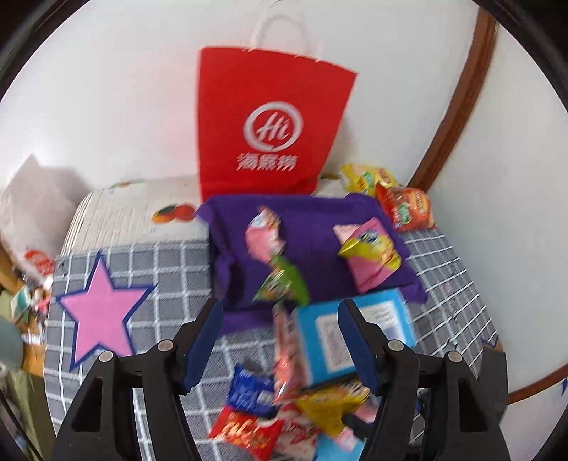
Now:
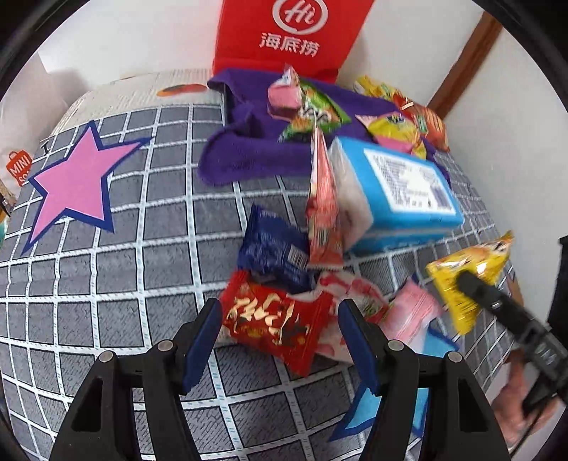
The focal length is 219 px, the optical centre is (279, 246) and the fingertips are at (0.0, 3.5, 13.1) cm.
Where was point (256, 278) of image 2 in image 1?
[239, 409]
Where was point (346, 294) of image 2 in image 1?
[297, 416]
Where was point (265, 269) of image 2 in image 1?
[243, 408]
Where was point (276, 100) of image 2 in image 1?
[251, 250]
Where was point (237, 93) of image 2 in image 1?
[219, 238]
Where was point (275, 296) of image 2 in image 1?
[249, 421]
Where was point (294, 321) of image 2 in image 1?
[258, 436]
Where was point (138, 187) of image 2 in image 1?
[153, 337]
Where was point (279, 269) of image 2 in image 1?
[251, 409]
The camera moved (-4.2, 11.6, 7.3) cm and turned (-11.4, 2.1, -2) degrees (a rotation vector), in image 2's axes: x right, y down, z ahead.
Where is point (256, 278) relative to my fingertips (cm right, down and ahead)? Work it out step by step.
Same point in image 1: (239, 409)
Lens distortion: too large to triangulate
Estimated depth ≈ 14.6 cm
Right of the camera = (x - centre x) × depth / focal length = (256 - 279) × 14.6 / 219 = -1.5 cm
Down from the camera = (y - centre y) × depth / focal length = (278 - 246) × 14.6 / 219 = 2.1 cm
From the fingertips = (right, down, depth) - fingertips = (-1.5, 2.1, 14.6) - (0.0, 3.5, 13.1) = (-1.5, -1.4, 1.5) cm
If I closed now, would that point be between the fingertips? no
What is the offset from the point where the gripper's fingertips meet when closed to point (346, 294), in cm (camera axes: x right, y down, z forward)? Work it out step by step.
Same point in image 1: (297, 416)
Lens distortion: large, but it has little effect on this depth
With the camera's turn undone = (297, 416) rotated by (11.4, -2.1, 2) degrees = (283, 355)
Parallax in x = 283 - 346 = -63 px
Pixels from centre = 283 - 279 = 4 px
Depth = (focal length × move right - pixels from centre × move ahead) / parallax = (219 × (-4.2) - 4 × 7.3) / (-63) = (-919.8 - 29.2) / (-63) = -949 / (-63) = 15.1 cm
Right of the camera ≈ 4.8 cm
Down from the camera ≈ 3.5 cm
From the fingertips = (right, down, depth) - fingertips = (4.8, 3.5, 15.1) - (0.0, 3.5, 13.1) = (4.8, 0.0, 2.0) cm
If I closed now, would that point be between the fingertips? no
